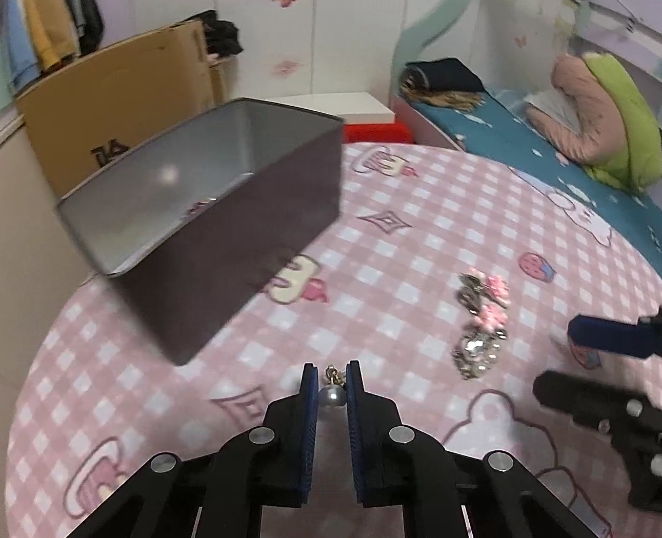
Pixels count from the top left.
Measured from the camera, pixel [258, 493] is 60 millimetres away.
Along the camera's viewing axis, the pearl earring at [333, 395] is 120 millimetres out.
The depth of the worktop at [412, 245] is 196 millimetres.
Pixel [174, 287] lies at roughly 113 millimetres from the camera.
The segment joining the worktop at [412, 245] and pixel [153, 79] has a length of 647 millimetres.
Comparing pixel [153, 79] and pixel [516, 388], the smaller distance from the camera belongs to pixel [516, 388].
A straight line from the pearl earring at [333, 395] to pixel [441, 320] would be 75 millimetres long.
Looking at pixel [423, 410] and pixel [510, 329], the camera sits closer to pixel [423, 410].
